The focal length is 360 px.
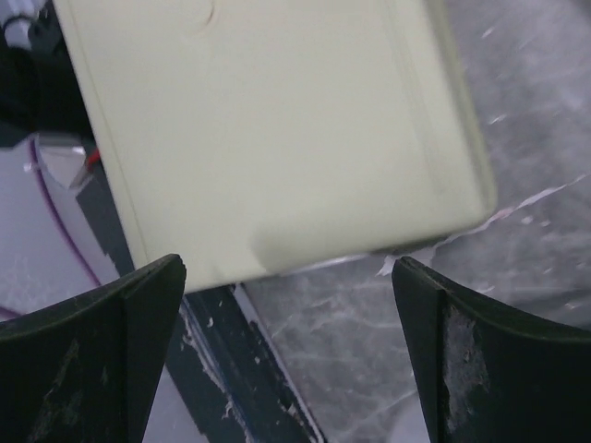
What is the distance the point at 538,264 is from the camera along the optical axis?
0.20m

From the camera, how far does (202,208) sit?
188mm

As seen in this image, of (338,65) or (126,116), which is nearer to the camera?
(338,65)

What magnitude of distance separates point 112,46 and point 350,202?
0.16 m

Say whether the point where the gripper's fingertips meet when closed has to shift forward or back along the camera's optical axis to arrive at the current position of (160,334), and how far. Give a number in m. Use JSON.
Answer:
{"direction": "back", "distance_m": 0.030}

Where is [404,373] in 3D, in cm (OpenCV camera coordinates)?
(6.9, 10.4, 24.4)

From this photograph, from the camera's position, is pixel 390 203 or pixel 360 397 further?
pixel 360 397

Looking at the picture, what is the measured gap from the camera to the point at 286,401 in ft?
0.94

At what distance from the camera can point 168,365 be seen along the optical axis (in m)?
0.33

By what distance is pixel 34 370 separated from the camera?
0.06 metres

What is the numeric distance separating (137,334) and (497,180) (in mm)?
196

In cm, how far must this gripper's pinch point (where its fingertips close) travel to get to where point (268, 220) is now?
3.2

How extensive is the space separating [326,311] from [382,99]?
6.47 inches

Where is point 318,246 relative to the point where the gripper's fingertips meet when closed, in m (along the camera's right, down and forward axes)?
(0.010, -0.004, 0.015)

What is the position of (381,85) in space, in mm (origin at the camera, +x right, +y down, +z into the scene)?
(32, -53, 144)

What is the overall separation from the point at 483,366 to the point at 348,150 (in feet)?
0.32

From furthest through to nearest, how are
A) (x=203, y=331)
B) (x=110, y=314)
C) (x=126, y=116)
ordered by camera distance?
(x=203, y=331)
(x=126, y=116)
(x=110, y=314)

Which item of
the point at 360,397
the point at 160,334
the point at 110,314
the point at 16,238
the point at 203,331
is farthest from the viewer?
the point at 16,238

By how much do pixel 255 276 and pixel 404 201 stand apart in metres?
0.08

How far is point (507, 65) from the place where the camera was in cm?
19.6

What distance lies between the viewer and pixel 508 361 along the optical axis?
7.1cm

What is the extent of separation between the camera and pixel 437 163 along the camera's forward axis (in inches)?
5.54

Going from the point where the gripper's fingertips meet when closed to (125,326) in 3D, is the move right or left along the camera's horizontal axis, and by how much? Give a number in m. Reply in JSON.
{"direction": "left", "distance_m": 0.044}

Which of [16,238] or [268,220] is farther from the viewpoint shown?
[16,238]

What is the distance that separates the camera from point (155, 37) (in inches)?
7.27

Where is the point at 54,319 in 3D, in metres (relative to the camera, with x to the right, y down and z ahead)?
(-0.053, 0.022, 0.077)

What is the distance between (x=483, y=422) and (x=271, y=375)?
231mm
